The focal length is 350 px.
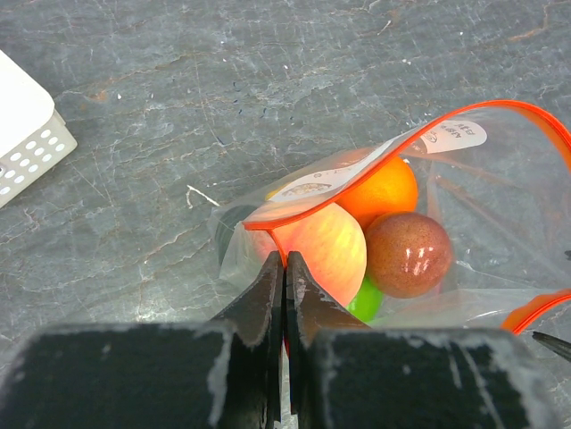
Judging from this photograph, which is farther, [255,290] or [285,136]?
[285,136]

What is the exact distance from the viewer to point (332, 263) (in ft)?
0.635

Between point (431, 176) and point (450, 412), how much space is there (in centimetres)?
42.8

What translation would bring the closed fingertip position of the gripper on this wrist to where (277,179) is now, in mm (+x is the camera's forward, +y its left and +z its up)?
(232, 13, 57)

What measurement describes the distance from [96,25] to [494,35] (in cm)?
52.7

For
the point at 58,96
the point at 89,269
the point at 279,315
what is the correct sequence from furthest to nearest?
1. the point at 58,96
2. the point at 89,269
3. the point at 279,315

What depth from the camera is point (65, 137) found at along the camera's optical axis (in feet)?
1.044

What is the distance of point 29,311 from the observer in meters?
0.307

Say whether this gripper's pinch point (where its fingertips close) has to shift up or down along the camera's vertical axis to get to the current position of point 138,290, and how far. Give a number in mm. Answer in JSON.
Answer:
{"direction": "down", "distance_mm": 54}

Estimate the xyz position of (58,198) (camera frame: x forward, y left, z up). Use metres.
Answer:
(0.332, 0.224, 0.015)

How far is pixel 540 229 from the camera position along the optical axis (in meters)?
0.437

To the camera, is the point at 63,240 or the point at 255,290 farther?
the point at 63,240

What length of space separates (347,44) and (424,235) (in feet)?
1.043

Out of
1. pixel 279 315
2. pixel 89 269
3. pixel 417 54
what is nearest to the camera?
pixel 279 315

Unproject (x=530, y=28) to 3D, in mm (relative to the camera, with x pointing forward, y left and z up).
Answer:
(518, -360, 279)

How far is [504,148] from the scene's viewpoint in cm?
45.3

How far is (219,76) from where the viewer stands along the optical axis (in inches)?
15.60

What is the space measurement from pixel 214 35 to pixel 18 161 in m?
0.247

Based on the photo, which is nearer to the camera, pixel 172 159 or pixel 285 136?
pixel 172 159

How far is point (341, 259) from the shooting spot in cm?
19.5

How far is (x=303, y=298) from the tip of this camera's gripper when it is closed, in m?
0.056

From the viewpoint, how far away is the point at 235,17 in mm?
418

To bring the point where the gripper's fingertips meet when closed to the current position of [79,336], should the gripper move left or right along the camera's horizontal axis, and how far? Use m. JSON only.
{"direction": "left", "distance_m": 0.018}

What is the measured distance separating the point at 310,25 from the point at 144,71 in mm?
212

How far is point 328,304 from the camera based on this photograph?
91 millimetres

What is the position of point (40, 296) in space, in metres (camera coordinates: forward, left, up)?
(0.311, 0.226, -0.074)

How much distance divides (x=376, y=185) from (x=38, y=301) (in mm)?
311
